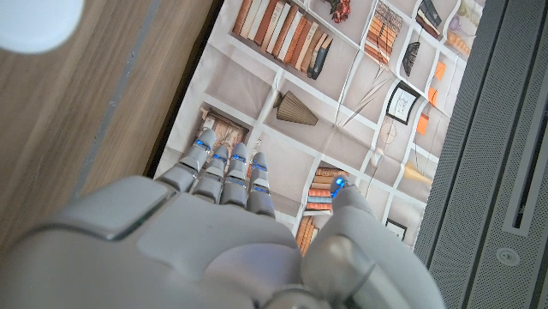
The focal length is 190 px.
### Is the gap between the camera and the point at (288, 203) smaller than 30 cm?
no

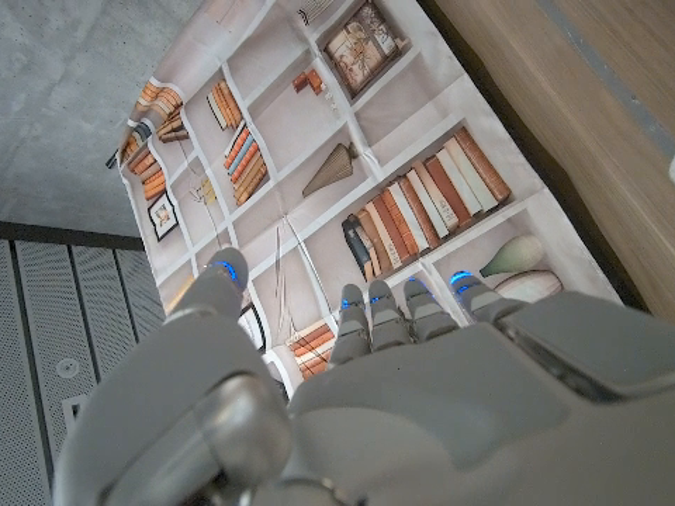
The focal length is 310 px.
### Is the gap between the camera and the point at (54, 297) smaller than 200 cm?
yes

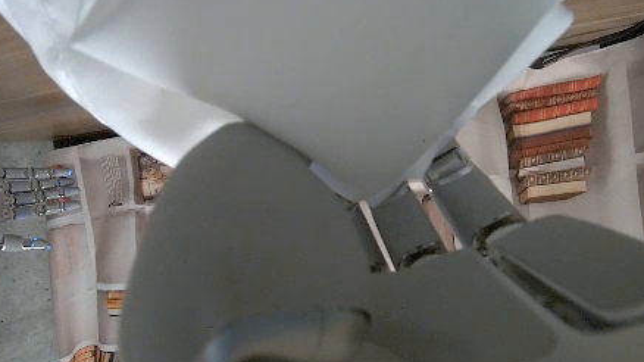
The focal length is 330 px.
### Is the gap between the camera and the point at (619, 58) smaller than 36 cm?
no

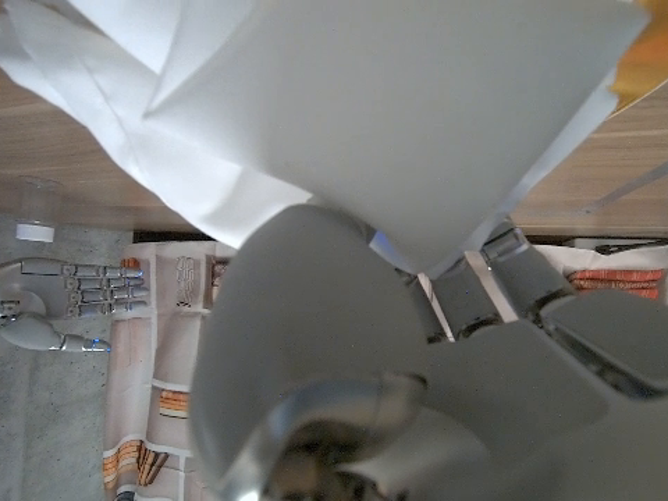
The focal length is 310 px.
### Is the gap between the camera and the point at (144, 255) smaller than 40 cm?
no

